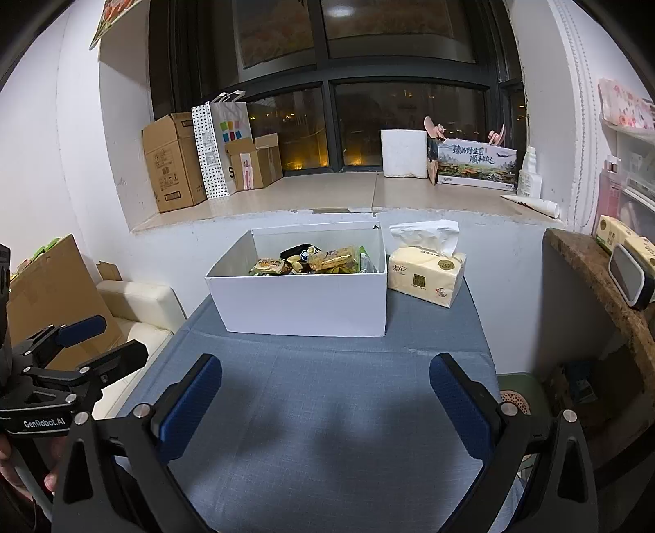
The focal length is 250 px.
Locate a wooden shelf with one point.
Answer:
[598,279]

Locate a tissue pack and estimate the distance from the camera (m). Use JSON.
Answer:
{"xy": [426, 274], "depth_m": 0.421}

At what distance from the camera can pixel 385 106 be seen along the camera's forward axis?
2.716 feet

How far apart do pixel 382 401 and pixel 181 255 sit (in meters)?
0.772

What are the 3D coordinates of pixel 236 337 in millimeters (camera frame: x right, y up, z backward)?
(-156, -96, -427)

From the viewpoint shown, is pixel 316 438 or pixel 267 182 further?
pixel 267 182

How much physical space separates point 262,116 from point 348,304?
3.422ft

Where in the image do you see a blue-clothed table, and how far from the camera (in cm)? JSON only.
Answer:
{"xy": [328, 431], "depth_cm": 27.1}

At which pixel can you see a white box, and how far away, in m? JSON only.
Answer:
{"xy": [303, 303], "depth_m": 0.373}

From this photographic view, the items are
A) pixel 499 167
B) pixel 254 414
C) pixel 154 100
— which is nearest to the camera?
pixel 254 414

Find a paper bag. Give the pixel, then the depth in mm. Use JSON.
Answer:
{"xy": [221, 147], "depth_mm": 809}

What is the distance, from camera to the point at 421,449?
0.757ft

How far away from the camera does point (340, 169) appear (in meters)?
1.020

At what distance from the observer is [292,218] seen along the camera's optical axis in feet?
1.986

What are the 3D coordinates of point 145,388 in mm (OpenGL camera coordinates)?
(-308, -182, -329)

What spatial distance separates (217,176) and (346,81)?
2.164ft

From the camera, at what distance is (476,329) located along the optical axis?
0.372 metres

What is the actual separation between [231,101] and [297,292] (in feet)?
3.213

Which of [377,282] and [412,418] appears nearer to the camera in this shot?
[412,418]

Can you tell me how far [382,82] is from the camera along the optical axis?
2.525ft

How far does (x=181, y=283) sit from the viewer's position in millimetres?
843

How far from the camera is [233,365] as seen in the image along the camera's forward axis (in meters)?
0.371
